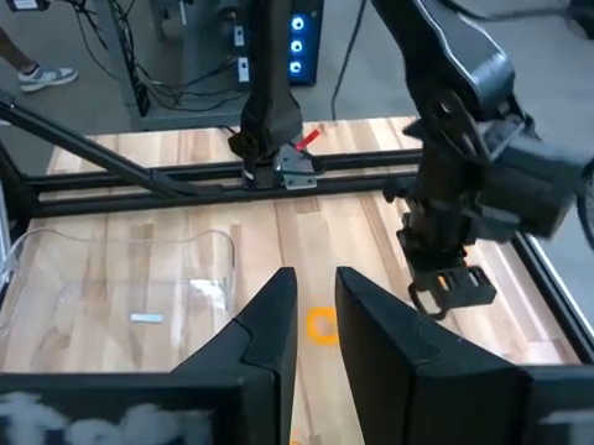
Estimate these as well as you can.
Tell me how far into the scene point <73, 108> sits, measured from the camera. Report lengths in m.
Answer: It's 2.005 m away.
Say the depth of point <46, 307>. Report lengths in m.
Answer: I'd estimate 0.506 m.
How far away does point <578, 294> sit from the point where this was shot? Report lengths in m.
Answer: Close to 1.592 m.
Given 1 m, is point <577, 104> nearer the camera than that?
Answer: no
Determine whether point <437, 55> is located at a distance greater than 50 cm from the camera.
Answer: no
